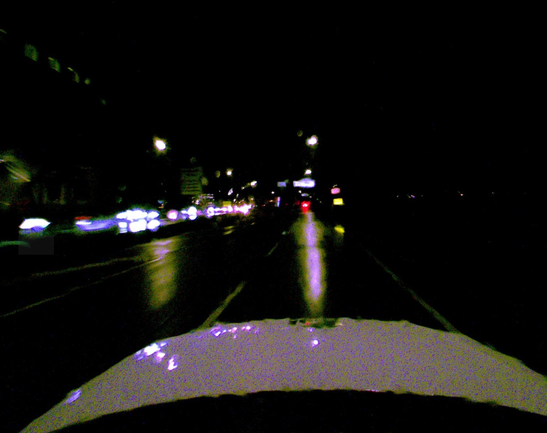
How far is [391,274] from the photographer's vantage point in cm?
636

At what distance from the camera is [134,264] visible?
8605 mm

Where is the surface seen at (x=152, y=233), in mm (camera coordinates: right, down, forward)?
(-5496, 752, 15284)

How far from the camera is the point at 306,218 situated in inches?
2908

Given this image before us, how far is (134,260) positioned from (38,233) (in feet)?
32.5

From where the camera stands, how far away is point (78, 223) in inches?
902

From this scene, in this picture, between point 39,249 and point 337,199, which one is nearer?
point 39,249

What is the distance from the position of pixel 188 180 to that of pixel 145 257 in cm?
1411

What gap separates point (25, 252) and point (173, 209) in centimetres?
1296

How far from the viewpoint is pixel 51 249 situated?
10875 mm

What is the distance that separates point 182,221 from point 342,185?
1791 centimetres

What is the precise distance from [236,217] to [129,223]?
12.1 metres

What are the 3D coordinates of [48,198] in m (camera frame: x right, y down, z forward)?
(-30.79, -2.62, 47.41)

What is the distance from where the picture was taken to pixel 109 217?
49.4 metres

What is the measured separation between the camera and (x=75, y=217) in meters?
22.9

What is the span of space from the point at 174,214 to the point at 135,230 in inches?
259

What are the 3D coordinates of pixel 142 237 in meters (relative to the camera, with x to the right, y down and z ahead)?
(-5.47, 0.82, 14.11)

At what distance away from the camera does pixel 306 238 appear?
242 feet

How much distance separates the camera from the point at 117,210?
5169 cm
